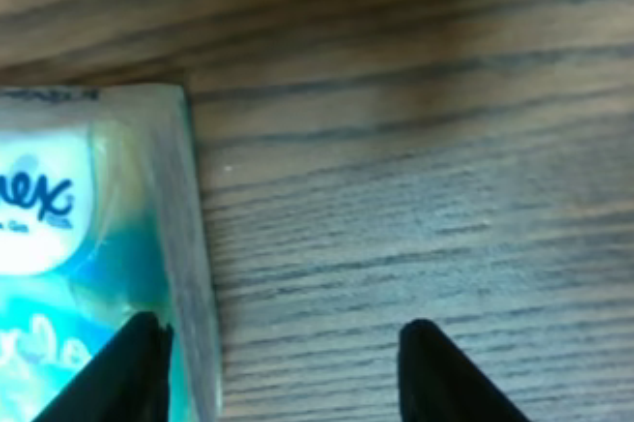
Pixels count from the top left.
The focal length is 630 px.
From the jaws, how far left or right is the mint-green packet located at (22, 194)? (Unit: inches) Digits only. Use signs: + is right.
-1.7
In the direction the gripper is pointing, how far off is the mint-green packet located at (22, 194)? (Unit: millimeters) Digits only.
9
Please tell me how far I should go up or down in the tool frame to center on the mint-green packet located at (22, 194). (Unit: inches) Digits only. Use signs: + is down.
-0.9
